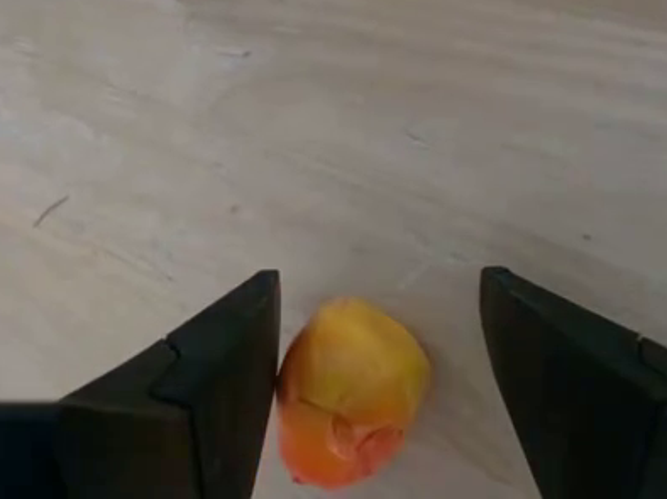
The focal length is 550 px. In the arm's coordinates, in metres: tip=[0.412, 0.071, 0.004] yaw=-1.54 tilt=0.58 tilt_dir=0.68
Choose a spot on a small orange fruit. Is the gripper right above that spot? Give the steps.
Small orange fruit: at (351, 391)
Going straight down, the gripper lands at: (391, 289)
Offset right in the image ≈ -0.003 m
Offset up in the image ≈ -0.017 m
Image right, in the arm's axes = (cos(yaw), sin(yaw)) = (cos(-1.54), sin(-1.54)) = (0.031, -1.000)
Image up, in the arm's axes = (-sin(yaw), cos(yaw)) = (1.000, 0.031)
Move = offset right × image right + offset up × image up = -0.003 × (0.031, -1.000) + (-0.017) × (1.000, 0.031) = (-0.017, 0.002) m
Goal = tip + move = (0.412, 0.071) + (-0.017, 0.002) = (0.395, 0.073) m
Distance to move = √((-0.017)² + 0.002²) = 0.017 m
Lined up (within 0.02 m)? 0.017 < 0.02, so yes
